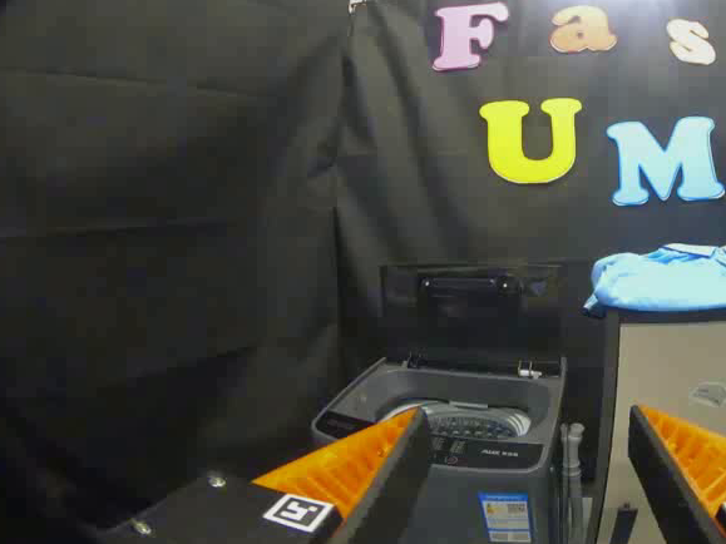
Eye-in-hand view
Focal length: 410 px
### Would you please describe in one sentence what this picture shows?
A gripper with orange and black fingers faces an open top-loading washing machine, with light blue fabric resting on a surface to its right and colourful letters on a black backdrop behind.

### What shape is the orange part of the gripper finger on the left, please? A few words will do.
Roughly triangular, like a wedge

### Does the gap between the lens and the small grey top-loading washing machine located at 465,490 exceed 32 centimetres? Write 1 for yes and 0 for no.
1

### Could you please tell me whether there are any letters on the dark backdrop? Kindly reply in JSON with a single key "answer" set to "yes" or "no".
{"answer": "yes"}

